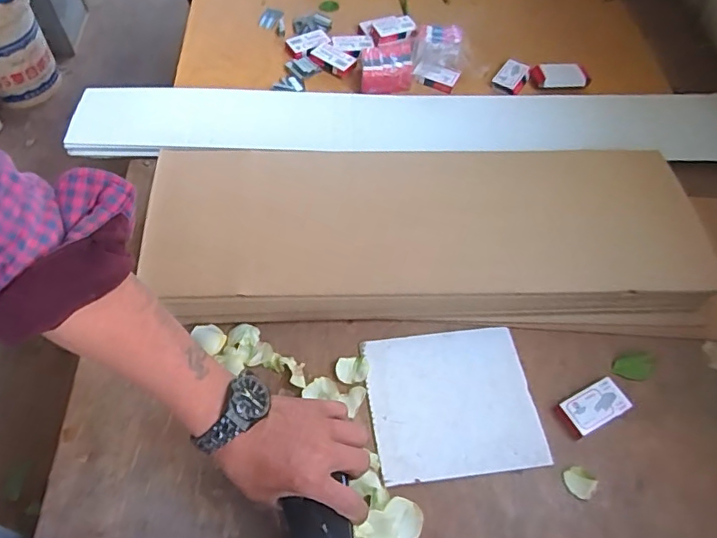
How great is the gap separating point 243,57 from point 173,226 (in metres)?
0.395

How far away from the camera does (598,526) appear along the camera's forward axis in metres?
0.507

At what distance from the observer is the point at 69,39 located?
175.4cm

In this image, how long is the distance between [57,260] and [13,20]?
5.356ft

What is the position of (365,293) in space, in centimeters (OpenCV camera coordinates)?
(0.7, 2.7, 56.2)

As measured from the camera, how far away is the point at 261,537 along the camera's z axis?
48.1 centimetres

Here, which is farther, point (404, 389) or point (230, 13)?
point (230, 13)

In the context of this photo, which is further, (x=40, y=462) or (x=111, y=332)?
(x=40, y=462)

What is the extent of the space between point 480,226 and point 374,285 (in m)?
0.148

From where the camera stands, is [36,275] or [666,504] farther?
[666,504]

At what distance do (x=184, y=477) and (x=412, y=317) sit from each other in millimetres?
293

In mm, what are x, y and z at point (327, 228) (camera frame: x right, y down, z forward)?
(-36, -47, 605)

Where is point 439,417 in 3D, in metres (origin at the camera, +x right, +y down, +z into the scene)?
(0.083, 0.154, 0.544)

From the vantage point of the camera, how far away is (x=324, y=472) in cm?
42.0

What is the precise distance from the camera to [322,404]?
470 millimetres

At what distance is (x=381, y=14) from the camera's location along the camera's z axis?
90.0 cm

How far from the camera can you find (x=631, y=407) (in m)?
0.562

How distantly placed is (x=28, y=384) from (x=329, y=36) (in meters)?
1.064

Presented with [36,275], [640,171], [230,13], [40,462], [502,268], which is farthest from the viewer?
[40,462]

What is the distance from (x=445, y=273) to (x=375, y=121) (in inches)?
12.29

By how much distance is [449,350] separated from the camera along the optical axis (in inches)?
23.26

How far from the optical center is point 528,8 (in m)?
0.974

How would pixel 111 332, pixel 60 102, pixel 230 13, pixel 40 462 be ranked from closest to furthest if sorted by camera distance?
pixel 111 332, pixel 230 13, pixel 40 462, pixel 60 102
